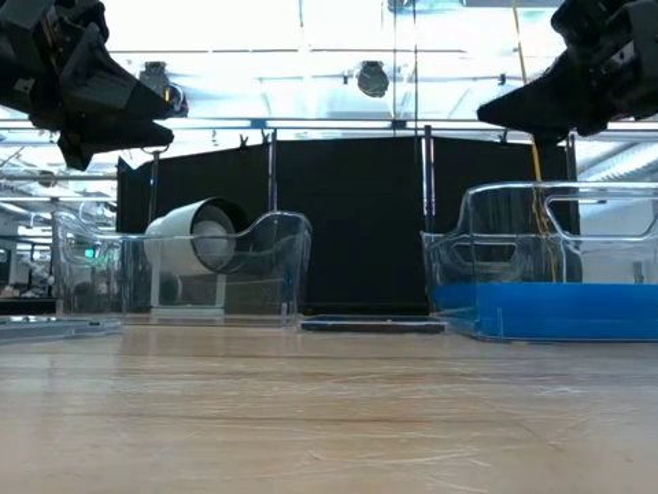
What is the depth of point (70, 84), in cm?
30.6
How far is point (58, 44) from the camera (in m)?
0.297
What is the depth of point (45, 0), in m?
0.263
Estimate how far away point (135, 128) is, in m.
0.374
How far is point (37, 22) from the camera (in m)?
0.262
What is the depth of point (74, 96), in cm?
30.6
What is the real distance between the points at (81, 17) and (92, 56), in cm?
6.2
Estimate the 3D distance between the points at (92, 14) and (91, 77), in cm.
7.9
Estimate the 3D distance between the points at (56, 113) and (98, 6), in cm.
9.4
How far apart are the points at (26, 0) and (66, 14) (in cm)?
8.7
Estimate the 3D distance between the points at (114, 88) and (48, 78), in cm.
4.4
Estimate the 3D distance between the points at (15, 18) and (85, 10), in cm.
11.3
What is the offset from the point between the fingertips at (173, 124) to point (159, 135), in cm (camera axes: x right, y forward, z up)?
-1.6, 1.3, -0.6
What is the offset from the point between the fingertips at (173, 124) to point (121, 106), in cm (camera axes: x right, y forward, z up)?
-2.4, -4.0, 0.2
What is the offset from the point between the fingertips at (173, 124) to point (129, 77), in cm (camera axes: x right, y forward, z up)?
-2.1, -3.3, 2.5
